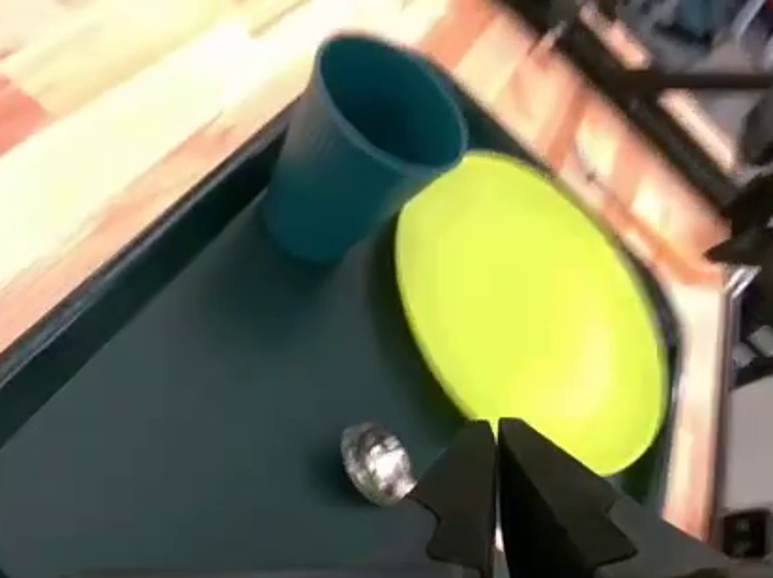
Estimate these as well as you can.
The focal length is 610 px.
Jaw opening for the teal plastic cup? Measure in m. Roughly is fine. 0.07 m
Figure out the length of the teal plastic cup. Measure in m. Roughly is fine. 0.12 m
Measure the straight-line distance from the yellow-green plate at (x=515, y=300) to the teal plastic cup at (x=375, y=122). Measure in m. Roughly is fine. 0.17 m
